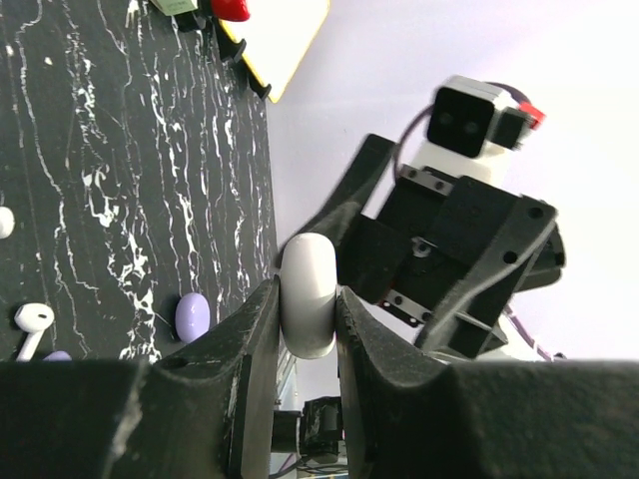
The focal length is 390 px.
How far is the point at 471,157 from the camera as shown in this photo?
10.33 inches

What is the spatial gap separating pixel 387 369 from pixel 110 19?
1.117 ft

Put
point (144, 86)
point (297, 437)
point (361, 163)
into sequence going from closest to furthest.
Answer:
1. point (361, 163)
2. point (144, 86)
3. point (297, 437)

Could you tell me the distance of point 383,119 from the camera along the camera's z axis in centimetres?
79.0

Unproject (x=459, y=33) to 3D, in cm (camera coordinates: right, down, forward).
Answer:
(28.5, -40.3, 74.8)

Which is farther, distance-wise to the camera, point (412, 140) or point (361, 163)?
point (412, 140)

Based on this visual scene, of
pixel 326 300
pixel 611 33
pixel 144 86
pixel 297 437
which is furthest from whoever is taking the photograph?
pixel 611 33

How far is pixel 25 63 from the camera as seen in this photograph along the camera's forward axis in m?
0.219

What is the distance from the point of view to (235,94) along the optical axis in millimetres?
589

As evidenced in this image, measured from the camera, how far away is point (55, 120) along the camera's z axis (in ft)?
0.778

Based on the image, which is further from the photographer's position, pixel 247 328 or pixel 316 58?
pixel 316 58

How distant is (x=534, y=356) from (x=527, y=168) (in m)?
0.479

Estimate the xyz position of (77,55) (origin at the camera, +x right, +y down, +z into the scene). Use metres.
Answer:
(-0.158, -0.125, 0.259)

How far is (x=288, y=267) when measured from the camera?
0.139m

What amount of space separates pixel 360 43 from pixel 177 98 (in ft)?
1.671

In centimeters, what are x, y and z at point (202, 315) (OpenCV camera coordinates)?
(-10.8, 7.2, 38.3)

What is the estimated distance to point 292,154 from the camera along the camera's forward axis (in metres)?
0.824

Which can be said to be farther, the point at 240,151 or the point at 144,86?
the point at 240,151

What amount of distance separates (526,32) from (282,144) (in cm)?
51.4

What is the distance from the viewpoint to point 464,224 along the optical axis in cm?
23.9

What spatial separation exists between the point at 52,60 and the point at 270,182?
548 millimetres

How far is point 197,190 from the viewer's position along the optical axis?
0.438m

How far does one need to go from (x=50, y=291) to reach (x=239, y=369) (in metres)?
0.208
